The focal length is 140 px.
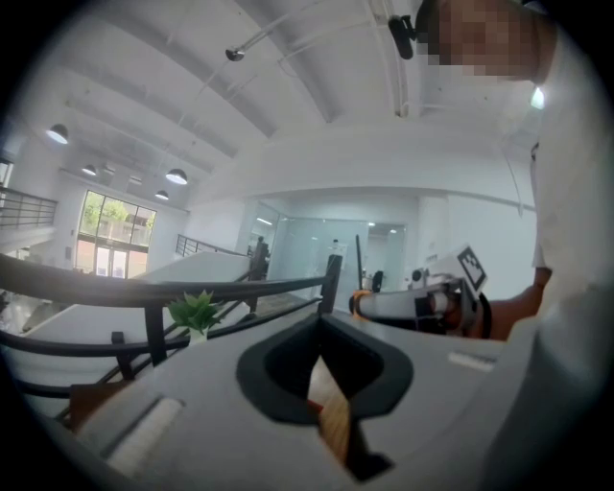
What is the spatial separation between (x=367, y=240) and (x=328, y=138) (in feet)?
8.44

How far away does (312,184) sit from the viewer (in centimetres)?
209.9

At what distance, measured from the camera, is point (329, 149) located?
82.54 inches

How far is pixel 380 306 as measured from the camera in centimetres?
14.1

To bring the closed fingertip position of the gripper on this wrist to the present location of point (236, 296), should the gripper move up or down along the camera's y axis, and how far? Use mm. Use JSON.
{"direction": "down", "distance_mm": 180}

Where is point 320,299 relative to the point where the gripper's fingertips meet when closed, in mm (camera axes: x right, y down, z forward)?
(68, 543, 1385)

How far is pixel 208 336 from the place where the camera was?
46.7cm

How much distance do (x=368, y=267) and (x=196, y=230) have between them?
593.8 centimetres

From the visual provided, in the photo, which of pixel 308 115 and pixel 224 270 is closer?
pixel 224 270

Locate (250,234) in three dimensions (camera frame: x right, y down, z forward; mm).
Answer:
(-1592, -249, 3487)

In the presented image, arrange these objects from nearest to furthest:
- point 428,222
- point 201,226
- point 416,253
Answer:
point 428,222
point 416,253
point 201,226

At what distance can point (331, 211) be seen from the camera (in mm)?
4110

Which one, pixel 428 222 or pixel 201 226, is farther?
pixel 201 226

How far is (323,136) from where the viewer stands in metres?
2.21

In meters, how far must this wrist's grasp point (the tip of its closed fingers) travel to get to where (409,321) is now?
0.11

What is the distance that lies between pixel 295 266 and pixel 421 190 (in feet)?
12.30

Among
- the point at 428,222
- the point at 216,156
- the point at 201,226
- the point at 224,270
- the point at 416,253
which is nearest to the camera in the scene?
the point at 224,270

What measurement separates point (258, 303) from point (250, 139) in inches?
156.97

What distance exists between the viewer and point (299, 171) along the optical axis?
7.478 ft

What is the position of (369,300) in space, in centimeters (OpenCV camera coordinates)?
(6.2, 6.3, 14.9)

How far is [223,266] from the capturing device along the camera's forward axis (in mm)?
1958

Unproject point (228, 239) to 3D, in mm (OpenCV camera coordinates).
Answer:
(-2114, -125, 3300)

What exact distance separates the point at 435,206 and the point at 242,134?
4.36 m

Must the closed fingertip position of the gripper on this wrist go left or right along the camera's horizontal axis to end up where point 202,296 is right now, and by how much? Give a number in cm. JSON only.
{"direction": "left", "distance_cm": 32.4}

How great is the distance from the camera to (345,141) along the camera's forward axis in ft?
6.53

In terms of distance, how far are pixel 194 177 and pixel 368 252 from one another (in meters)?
6.83

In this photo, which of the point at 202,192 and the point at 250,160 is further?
the point at 202,192
